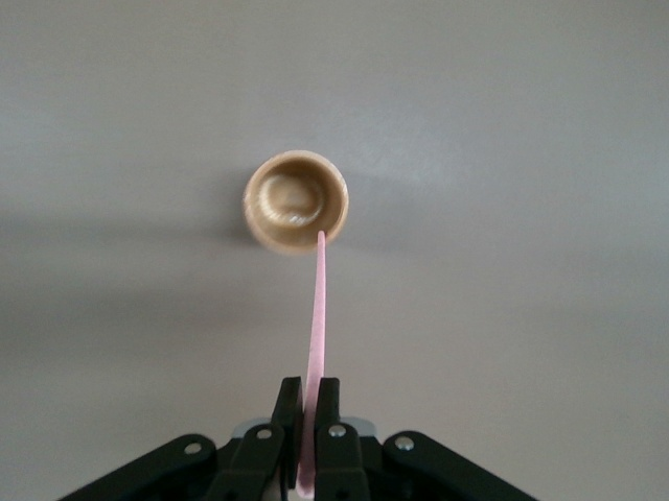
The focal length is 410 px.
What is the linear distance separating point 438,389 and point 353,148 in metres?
0.300

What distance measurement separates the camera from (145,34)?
15.49 inches

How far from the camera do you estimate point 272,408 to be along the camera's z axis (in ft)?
1.537

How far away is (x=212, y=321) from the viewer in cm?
44.5

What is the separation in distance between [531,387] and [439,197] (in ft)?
0.873

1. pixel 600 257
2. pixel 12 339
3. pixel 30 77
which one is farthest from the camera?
pixel 600 257

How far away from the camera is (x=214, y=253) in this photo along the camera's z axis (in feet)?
1.423

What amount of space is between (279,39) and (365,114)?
0.374 feet

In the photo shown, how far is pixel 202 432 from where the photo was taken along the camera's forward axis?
0.464m

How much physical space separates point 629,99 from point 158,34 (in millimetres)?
511

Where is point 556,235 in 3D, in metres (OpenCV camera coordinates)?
(0.256, -0.020, 0.469)

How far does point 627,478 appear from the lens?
53.3 centimetres

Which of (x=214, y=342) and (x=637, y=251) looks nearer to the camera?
(x=214, y=342)

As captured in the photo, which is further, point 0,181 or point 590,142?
point 590,142

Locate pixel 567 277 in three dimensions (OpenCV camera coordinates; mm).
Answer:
(274, 30, 478)

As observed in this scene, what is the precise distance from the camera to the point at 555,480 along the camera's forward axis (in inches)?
20.59

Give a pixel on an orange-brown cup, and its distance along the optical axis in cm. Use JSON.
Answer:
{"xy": [296, 201], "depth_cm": 41.8}

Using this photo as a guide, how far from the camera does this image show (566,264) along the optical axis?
0.476 meters

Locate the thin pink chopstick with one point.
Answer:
(317,313)
